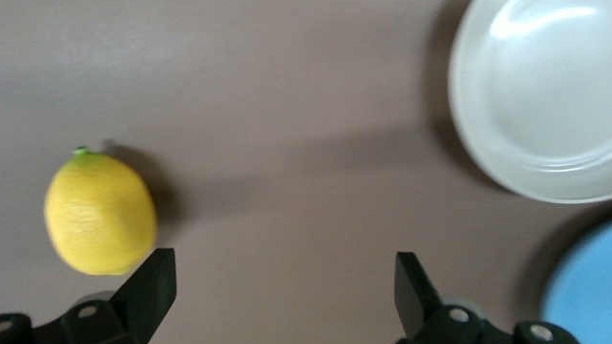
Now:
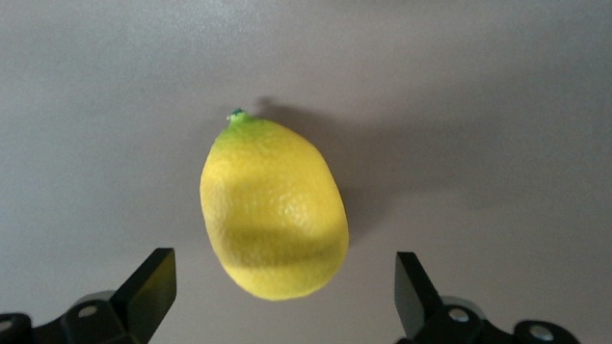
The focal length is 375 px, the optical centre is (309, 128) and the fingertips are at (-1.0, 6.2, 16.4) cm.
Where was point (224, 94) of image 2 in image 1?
[77, 136]
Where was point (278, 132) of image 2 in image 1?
[106, 162]
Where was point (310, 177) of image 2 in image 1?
[120, 190]
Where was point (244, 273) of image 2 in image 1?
[71, 254]
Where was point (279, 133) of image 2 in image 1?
[106, 162]
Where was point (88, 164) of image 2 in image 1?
out of view
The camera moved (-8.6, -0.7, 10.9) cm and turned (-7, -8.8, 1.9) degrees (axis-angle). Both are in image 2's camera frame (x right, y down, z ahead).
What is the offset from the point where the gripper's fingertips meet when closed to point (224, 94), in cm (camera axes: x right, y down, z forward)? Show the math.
Match in image 1: (77, 136)
Lens distortion: small
With the camera's turn undone = (77, 136) rotated by (7, 8.8, -1.9) degrees = (149, 97)
Disparity in x = 149 - 224 = -75 px
Pixels from centre = 149 - 309 = -160 px
Depth = (focal length * move right - pixels from centre * move ahead) / disparity = (375 * (-8.6) - (-160) * 10.9) / (-75) = (-3225 - (-1744)) / (-75) = -1481 / (-75) = 19.7 cm
Right of the camera = (x - centre x) * depth / focal length = (224 - 309) * 19.7 / 375 = -4.5 cm
Down from the camera = (y - centre y) * depth / focal length = (94 - 128) * 19.7 / 375 = -1.8 cm
Offset = (right, down, depth) - fingertips = (-4.5, -1.8, 19.7) - (-1.0, 6.2, 16.4) = (-3.5, -8.0, 3.3) cm
Would the fingertips close on that exact spot? no
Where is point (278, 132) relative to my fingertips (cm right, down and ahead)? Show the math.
Match in image 1: (106, 162)
Lens distortion: small
With the camera's turn undone = (106, 162) rotated by (7, 8.8, -1.9) degrees = (176, 121)
Disparity in x = 176 - 278 = -102 px
Pixels from centre = 176 - 309 = -133 px
Depth = (focal length * move right - pixels from centre * move ahead) / disparity = (375 * (-8.6) - (-133) * 10.9) / (-102) = (-3225 - (-1449.7)) / (-102) = -1775.3 / (-102) = 17.4 cm
Right of the camera = (x - centre x) * depth / focal length = (278 - 309) * 17.4 / 375 = -1.4 cm
Down from the camera = (y - centre y) * depth / focal length = (132 - 128) * 17.4 / 375 = 0.2 cm
Offset = (right, down, depth) - fingertips = (-1.4, 0.2, 17.4) - (-1.0, 6.2, 16.4) = (-0.4, -6.0, 1.0) cm
Would the fingertips close on that exact spot? no
